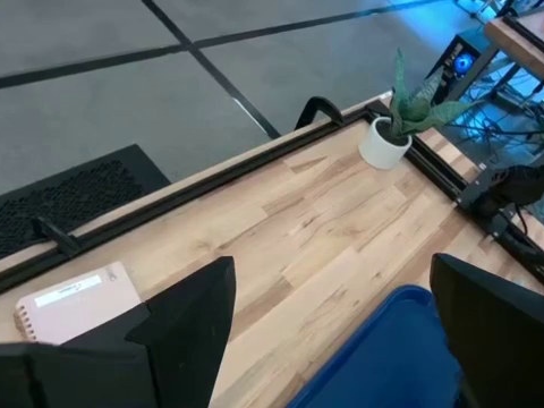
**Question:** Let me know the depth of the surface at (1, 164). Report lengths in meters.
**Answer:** Depth: 1.548 meters.

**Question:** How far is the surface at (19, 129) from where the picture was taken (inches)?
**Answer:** Approximately 65.6 inches.

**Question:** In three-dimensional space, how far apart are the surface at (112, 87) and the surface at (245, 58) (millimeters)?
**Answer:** They're about 896 millimeters apart.

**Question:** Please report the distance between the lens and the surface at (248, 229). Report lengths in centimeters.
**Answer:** Looks like 64.0 centimeters.

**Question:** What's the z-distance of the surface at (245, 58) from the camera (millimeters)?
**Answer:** I'd say 2464 millimeters.

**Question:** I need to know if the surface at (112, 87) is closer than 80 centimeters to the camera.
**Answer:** No.

